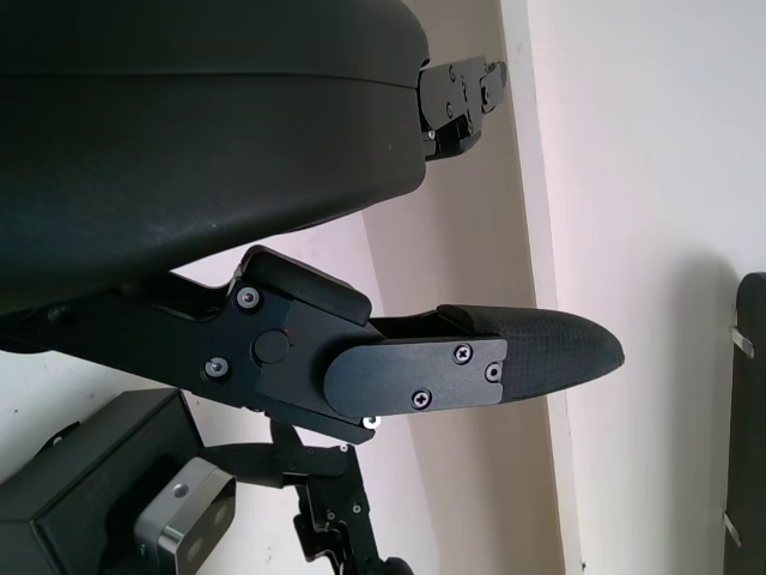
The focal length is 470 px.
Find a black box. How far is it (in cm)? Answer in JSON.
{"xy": [70, 508], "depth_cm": 16.0}
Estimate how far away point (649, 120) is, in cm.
53.4
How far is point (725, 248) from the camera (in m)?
0.589
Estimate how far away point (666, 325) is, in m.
0.629
